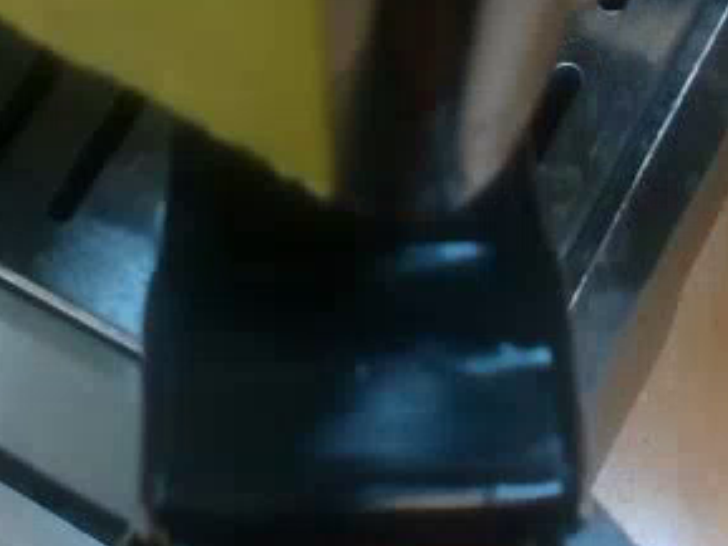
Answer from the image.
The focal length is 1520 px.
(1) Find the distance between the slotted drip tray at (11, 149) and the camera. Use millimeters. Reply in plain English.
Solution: Approximately 256 millimeters.
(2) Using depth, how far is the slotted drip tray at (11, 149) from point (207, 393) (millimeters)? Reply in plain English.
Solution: ~175 millimeters
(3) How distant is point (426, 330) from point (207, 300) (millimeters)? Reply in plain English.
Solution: That's roughly 13 millimeters.
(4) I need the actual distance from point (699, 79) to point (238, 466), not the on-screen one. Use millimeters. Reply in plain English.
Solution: Close to 192 millimeters.
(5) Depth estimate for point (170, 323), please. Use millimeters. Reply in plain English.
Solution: 92 millimeters from the camera.
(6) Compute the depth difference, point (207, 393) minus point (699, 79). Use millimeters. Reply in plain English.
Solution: Depth difference is -174 millimeters.
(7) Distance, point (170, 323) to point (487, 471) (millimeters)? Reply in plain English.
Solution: About 21 millimeters.
